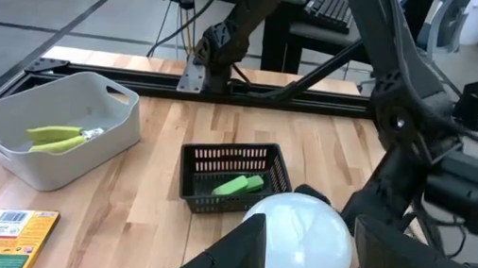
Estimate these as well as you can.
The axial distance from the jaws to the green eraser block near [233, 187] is 0.331 m.
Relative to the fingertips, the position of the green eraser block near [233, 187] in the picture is higher.
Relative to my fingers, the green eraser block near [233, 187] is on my left.
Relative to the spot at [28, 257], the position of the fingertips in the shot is higher.
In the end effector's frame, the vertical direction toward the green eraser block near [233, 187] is down.
